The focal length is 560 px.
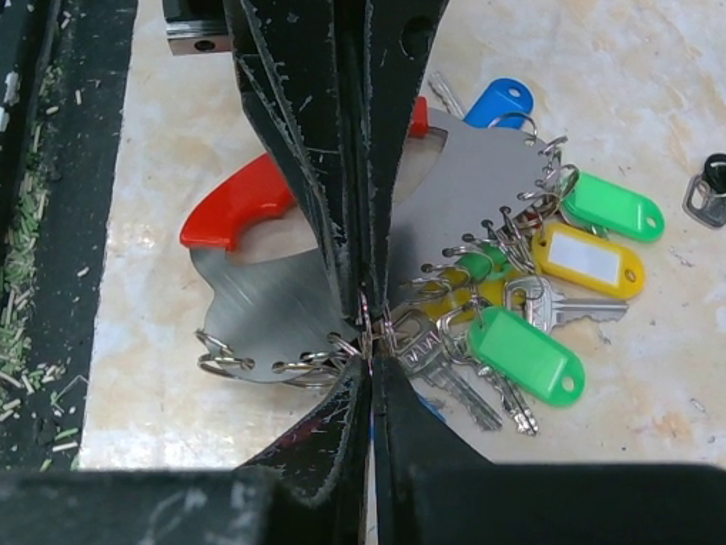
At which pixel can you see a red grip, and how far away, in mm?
(231,214), 203 mm

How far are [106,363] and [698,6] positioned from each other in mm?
329

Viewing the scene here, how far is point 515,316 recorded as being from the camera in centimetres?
20.3

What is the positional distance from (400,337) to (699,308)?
0.412ft

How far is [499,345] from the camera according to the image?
198mm

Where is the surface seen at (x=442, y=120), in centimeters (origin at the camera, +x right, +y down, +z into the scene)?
(3.2, -6.0, 22.4)

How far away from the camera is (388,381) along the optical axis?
0.399ft

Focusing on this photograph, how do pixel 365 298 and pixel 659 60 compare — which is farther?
pixel 659 60

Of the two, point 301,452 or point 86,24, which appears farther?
point 86,24

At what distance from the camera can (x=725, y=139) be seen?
0.839ft

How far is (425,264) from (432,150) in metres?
0.070

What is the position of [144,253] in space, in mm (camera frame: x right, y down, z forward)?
(-80, -7, 209)

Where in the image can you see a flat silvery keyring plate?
(284,284)

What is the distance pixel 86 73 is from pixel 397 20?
193 mm

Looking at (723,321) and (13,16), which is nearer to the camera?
(723,321)

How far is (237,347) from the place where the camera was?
17.2cm

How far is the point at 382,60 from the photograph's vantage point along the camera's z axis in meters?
0.125

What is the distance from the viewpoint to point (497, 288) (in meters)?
0.206

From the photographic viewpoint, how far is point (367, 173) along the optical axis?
139mm
